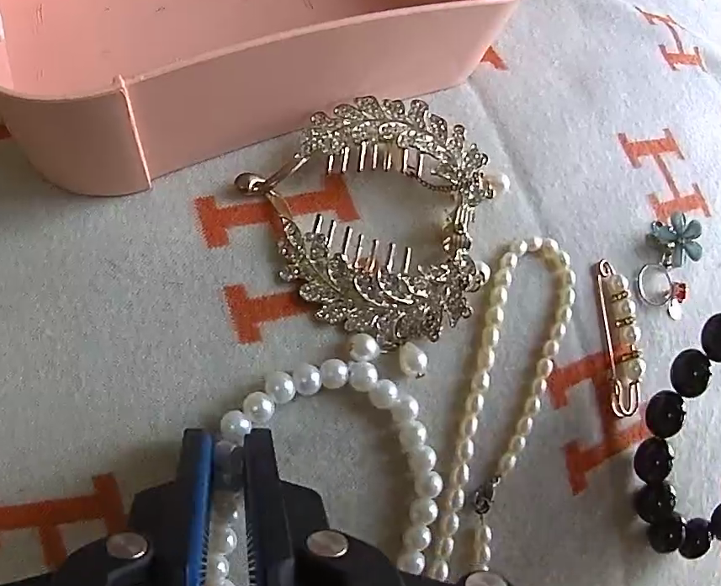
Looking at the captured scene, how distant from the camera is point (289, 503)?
0.09 m

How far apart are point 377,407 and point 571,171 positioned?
115 mm

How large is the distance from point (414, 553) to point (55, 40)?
198 millimetres

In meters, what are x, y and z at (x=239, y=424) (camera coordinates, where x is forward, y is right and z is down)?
(0.125, -0.030, 0.033)

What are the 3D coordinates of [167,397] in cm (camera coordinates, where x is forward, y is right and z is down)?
(12.5, -4.9, 2.7)

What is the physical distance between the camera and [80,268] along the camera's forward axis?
12.7 centimetres

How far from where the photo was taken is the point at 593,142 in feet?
0.62

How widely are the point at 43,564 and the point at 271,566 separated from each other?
80 mm

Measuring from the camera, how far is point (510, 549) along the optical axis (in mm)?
138

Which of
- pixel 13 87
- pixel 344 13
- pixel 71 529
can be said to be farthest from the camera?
pixel 344 13

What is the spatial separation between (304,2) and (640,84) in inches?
6.45

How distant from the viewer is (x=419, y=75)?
15.6 centimetres

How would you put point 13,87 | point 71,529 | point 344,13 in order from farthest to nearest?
point 344,13
point 13,87
point 71,529

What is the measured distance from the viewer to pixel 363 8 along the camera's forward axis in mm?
173

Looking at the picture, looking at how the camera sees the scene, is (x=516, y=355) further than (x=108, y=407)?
Yes

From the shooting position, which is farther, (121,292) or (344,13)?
(344,13)

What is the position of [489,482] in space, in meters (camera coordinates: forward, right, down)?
(0.141, 0.040, 0.054)

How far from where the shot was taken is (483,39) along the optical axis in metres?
0.15

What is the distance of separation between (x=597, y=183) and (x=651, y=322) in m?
0.06

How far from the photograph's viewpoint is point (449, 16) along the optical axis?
13.0cm

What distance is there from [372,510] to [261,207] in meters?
0.09

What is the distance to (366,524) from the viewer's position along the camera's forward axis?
129 mm

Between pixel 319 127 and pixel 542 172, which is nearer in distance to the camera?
pixel 319 127
